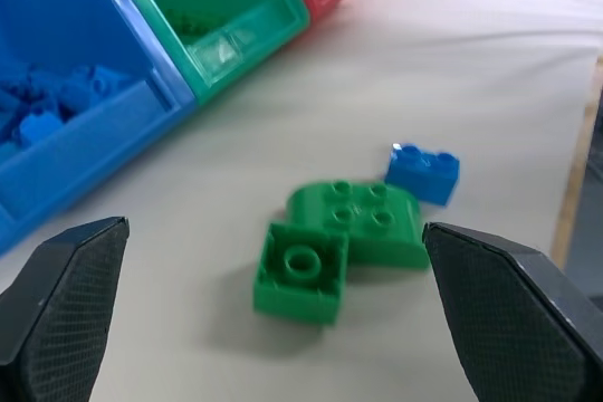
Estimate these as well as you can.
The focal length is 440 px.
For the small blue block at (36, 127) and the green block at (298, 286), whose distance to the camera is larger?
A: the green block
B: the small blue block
B
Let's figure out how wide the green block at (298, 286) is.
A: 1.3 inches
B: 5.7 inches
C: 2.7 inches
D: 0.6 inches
A
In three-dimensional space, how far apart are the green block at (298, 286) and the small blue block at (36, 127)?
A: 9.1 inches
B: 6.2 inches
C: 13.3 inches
B
